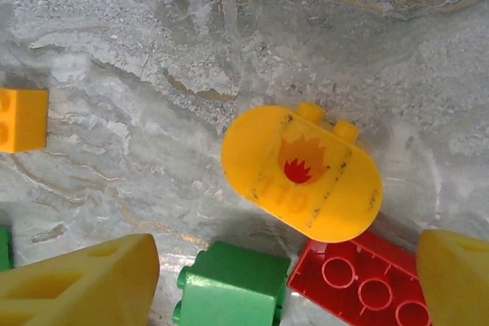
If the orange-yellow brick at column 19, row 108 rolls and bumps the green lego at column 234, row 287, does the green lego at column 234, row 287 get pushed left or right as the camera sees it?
right

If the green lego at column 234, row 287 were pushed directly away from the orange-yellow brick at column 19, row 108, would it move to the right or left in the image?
right

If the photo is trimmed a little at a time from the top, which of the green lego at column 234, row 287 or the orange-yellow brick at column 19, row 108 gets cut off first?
the orange-yellow brick

